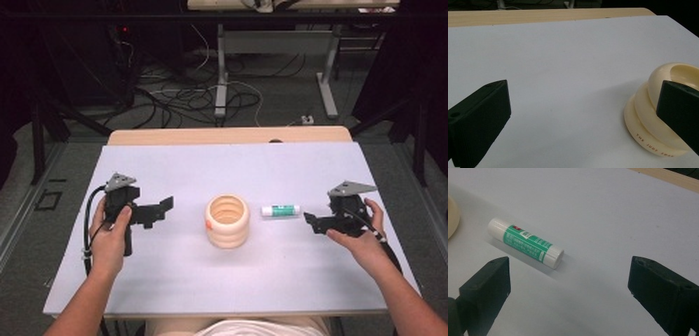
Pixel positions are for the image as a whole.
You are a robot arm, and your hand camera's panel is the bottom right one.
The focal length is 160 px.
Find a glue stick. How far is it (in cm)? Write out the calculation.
Pixel: (526, 243)
Edge pixels: (519, 251), (529, 232)
Apparent size = √((529 − 519)² + (251 − 232)²) = 21 px
Physical size ≈ 2.5 cm
Depth = focal length × physical size ÷ apparent size = 160 × 2.5 ÷ 21 = 19.0 cm
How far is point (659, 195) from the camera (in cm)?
27.4
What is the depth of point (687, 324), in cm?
6.5
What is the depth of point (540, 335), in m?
0.15
